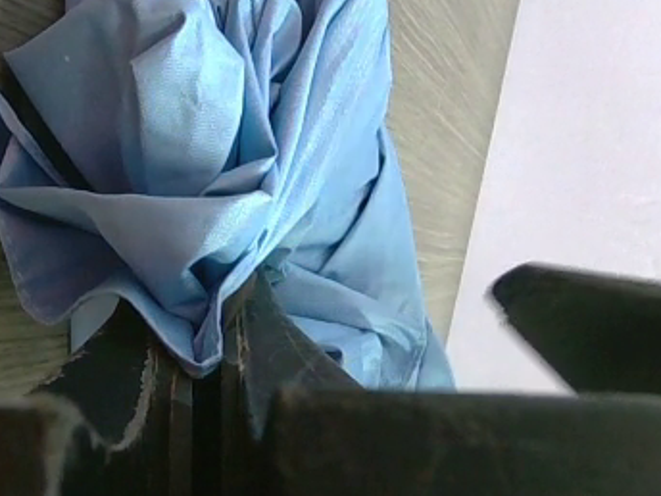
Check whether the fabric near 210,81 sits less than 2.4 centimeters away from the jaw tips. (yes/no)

No.

